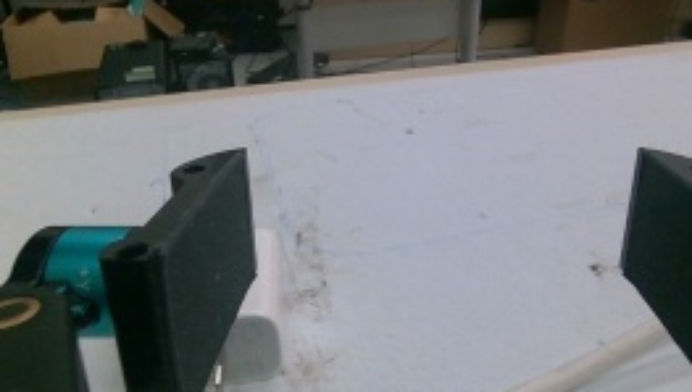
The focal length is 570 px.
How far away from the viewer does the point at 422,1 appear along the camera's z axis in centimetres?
197.7

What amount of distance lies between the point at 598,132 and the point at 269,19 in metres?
2.50

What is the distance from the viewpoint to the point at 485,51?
271.1 centimetres

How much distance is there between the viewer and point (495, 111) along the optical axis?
1.236 feet

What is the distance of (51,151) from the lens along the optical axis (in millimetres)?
346

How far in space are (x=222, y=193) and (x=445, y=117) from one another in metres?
0.29

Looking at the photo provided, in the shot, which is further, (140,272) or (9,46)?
(9,46)

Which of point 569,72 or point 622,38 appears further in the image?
point 622,38

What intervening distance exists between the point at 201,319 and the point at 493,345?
0.14 metres

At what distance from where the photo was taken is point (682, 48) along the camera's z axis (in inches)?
19.42

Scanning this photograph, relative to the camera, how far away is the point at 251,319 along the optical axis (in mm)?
176

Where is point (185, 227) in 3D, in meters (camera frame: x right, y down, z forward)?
(-0.022, 0.004, 0.081)

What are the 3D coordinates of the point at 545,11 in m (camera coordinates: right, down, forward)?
(0.948, -0.874, 2.618)

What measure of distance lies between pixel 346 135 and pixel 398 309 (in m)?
0.16

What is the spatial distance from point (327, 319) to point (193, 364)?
134 mm

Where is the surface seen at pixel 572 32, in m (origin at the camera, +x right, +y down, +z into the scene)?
(1.025, -0.740, 2.496)

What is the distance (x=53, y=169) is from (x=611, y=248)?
0.29 metres

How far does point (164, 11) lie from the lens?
97.27 inches

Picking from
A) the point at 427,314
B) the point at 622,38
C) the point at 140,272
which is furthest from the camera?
the point at 622,38

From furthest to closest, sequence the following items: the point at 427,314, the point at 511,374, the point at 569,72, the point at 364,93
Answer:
the point at 569,72 > the point at 364,93 > the point at 427,314 > the point at 511,374

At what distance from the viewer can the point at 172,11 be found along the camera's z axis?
8.549 ft

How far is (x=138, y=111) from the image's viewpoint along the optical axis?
39.7 centimetres

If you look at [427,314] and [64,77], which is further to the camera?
[64,77]
